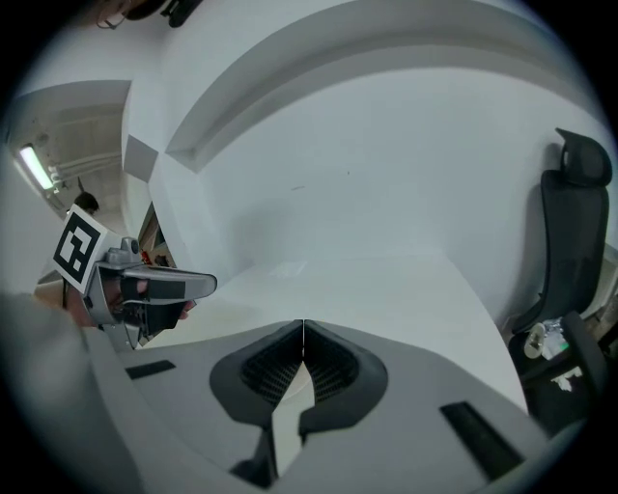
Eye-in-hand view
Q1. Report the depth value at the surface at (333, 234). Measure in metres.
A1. 0.482

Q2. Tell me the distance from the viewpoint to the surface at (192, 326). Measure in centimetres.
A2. 34.4

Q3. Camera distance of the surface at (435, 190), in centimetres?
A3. 31.6

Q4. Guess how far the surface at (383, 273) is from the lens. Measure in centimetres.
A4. 38.0

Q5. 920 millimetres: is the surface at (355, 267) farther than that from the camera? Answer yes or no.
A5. No.

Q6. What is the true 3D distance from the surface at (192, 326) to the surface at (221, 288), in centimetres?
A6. 21.2

